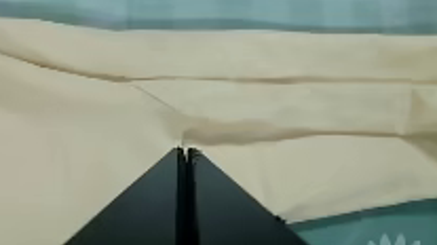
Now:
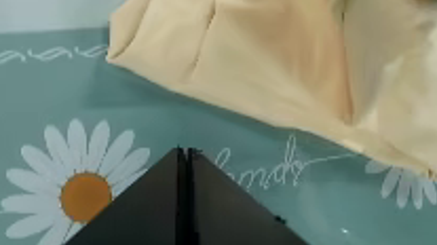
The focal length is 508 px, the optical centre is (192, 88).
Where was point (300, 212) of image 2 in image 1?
out of view
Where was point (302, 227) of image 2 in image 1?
out of view
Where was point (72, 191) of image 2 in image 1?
out of view
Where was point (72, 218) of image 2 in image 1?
out of view
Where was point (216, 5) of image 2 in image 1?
hidden
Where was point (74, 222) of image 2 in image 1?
out of view
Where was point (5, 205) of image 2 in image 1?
out of view
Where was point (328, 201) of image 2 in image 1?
out of view
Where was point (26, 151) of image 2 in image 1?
out of view
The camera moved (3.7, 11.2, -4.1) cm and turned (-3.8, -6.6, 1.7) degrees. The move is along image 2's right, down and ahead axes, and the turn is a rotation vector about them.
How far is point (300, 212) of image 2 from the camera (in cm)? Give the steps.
Same point in image 1: out of view, so can't triangulate
Depth by eye ≈ 43.7 cm
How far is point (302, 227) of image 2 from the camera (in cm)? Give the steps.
Same point in image 1: out of view, so can't triangulate
Depth by eye ≈ 43.6 cm
